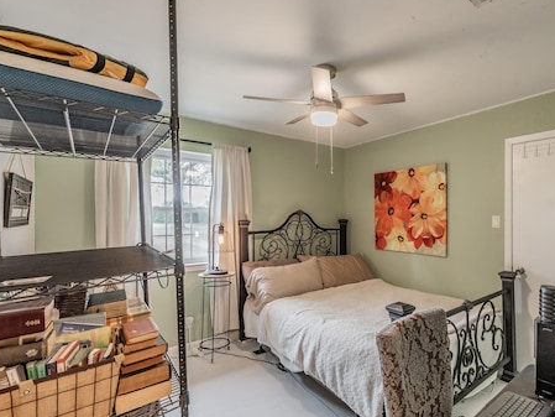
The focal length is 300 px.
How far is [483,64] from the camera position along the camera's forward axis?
200 centimetres

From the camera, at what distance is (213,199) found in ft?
11.6

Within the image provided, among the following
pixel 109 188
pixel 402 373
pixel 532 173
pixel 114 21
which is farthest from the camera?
pixel 109 188

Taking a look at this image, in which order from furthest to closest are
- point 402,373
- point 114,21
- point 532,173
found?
point 532,173
point 114,21
point 402,373

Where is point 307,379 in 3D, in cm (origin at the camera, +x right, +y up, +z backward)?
(28, -154, -260)

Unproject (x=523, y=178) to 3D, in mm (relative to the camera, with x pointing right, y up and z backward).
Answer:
(2218, 268, -2421)

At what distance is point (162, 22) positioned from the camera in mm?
1868

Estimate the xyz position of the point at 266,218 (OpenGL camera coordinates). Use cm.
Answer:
(-11, -14, -385)

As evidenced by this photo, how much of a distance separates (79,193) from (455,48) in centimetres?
316

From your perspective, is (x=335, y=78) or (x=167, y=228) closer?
(x=335, y=78)

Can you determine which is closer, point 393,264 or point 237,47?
point 237,47

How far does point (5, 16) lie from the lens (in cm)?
189

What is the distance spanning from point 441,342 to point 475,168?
2207mm

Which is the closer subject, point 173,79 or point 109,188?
point 173,79

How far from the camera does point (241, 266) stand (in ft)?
11.5

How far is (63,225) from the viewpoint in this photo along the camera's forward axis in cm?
285

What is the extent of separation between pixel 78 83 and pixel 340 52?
1586 millimetres

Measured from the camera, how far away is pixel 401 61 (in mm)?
2040

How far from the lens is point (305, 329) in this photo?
2.38 metres

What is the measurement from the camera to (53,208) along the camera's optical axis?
2.82 metres

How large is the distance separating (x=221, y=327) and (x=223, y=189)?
1.54 m

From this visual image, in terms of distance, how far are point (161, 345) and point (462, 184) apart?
3044 millimetres

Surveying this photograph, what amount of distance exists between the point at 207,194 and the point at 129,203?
865 millimetres
